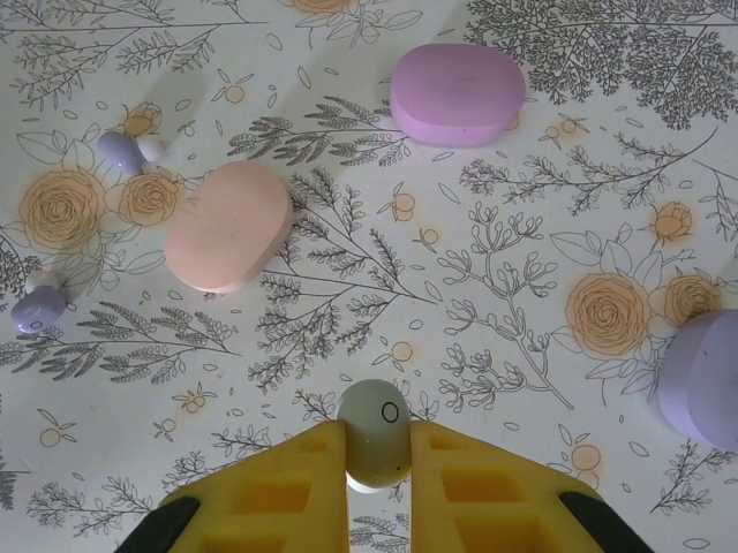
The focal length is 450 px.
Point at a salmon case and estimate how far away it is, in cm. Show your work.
Position in the image: (228, 225)
Edges: (181, 280), (277, 175)
Apparent size = sqrt((277 - 181)^2 + (280 - 175)^2) = 142 px
Actual size: about 5.9 cm
Distance = focal length * actual size / apparent size = 450 * 5.9 / 142 = 18.7 cm
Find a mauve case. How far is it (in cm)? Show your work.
Position in the image: (458, 95)
Edges: (390, 95), (525, 95)
Apparent size = 525 - 390 = 135 px
Actual size: about 5.9 cm
Distance = focal length * actual size / apparent size = 450 * 5.9 / 135 = 19.7 cm
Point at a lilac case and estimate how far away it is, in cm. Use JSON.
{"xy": [703, 380], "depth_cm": 18.0}
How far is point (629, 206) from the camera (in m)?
0.215
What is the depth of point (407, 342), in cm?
20.5
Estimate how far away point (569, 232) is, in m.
0.213
